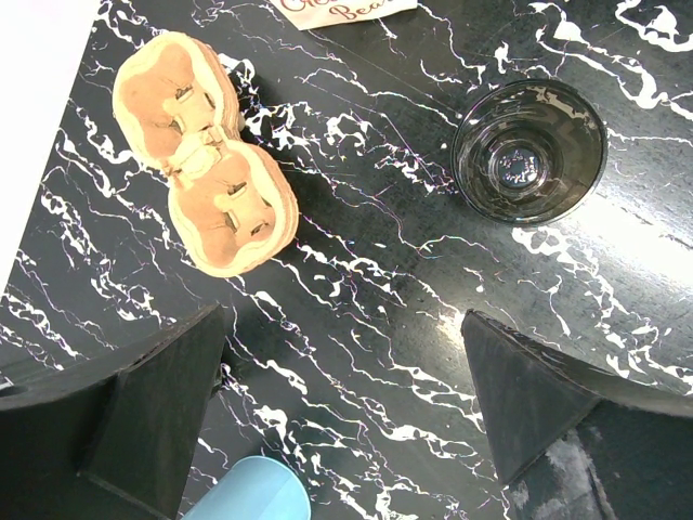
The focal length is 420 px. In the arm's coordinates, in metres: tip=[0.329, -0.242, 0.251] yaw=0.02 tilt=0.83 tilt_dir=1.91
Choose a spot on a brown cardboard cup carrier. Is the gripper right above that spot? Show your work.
Brown cardboard cup carrier: pixel (232, 200)
Going straight down, the gripper lands at: (432, 263)
Offset right in the image ≈ -0.188 m
Offset up in the image ≈ 0.055 m
Image right, in the arm's axes = (cos(yaw), sin(yaw)) = (cos(0.02), sin(0.02)) = (1.000, 0.020)
Image up, in the arm's axes = (-sin(yaw), cos(yaw)) = (-0.020, 1.000)
Move = offset right · image right + offset up · image up = -0.188 · (1.000, 0.020) + 0.055 · (-0.020, 1.000) = (-0.189, 0.051) m
New position = tip + move = (0.329, -0.242) + (-0.189, 0.051) = (0.140, -0.191) m
Distance to move = √((-0.189)² + 0.051²) = 0.196 m
Lined up (within 0.02 m)? 0.196 ≥ 0.02, so no
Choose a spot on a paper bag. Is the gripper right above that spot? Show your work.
Paper bag: pixel (318, 16)
Going straight down, the gripper lands at: (432, 263)
Offset right in the image ≈ -0.098 m
Offset up in the image ≈ 0.210 m
Image right, in the arm's axes = (cos(yaw), sin(yaw)) = (cos(0.02), sin(0.02)) = (1.000, 0.020)
Image up, in the arm's axes = (-sin(yaw), cos(yaw)) = (-0.020, 1.000)
Move = offset right · image right + offset up · image up = -0.098 · (1.000, 0.020) + 0.210 · (-0.020, 1.000) = (-0.102, 0.208) m
New position = tip + move = (0.329, -0.242) + (-0.102, 0.208) = (0.227, -0.034) m
Distance to move = √((-0.102)² + 0.208²) = 0.232 m
Lined up (within 0.02 m)? 0.232 ≥ 0.02, so no
